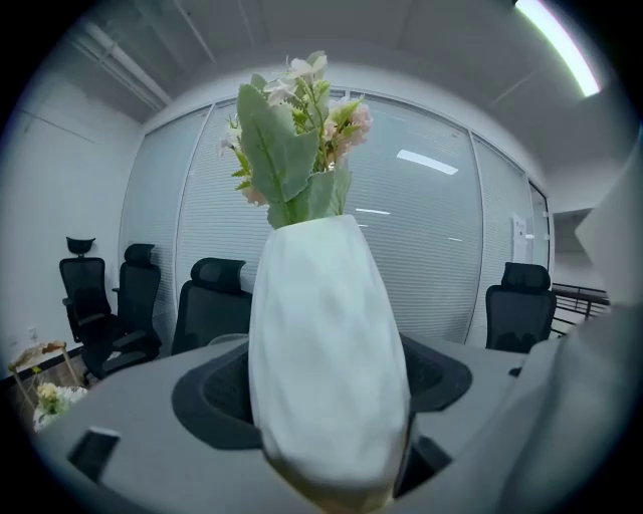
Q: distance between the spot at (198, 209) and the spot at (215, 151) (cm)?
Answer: 42.0 cm
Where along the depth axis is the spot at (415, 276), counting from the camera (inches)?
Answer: 31.7 in from the camera.
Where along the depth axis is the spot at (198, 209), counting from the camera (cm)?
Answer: 78.1 cm from the camera.
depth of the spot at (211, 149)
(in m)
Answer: Depth: 0.766 m.
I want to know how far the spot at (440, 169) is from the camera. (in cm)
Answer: Roughly 76.9 cm from the viewpoint.
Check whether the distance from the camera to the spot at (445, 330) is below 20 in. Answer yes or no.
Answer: No
